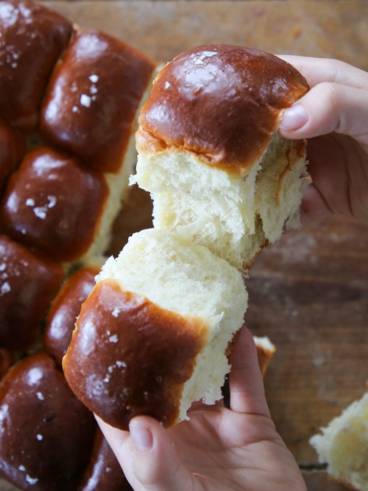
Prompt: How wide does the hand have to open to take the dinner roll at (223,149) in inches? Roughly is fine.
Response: 2 inches.

